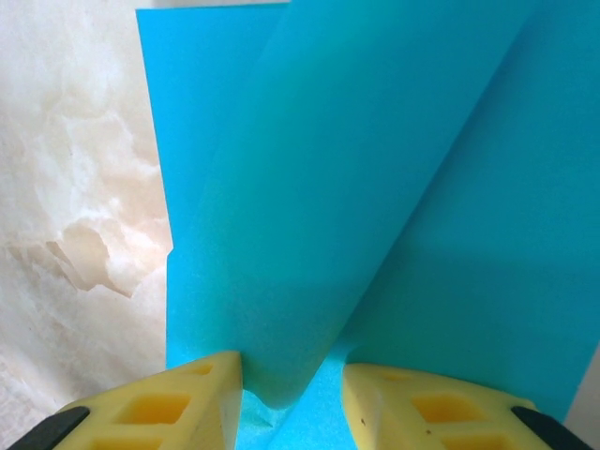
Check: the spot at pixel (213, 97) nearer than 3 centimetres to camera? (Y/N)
N
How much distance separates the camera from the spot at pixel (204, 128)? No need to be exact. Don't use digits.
eight centimetres
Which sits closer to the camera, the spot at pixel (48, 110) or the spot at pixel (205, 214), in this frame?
the spot at pixel (205, 214)
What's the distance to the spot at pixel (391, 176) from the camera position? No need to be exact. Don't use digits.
six centimetres
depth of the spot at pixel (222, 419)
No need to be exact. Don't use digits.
seven centimetres
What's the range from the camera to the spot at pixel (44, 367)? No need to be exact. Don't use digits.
twenty centimetres
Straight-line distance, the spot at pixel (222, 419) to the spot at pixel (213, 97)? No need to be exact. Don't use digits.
seven centimetres
